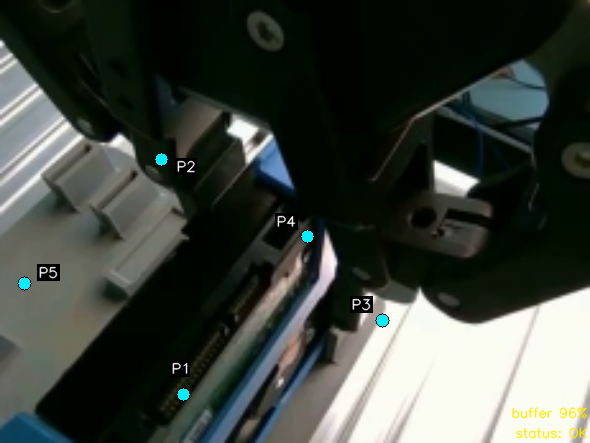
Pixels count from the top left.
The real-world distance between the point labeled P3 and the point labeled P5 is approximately 7.6 inches.
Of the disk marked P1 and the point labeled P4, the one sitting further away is the point labeled P4.
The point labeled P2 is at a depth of 4.6 inches.
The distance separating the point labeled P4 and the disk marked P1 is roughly 1.8 inches.
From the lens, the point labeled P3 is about 10.4 inches away.
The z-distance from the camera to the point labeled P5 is 10.7 inches.
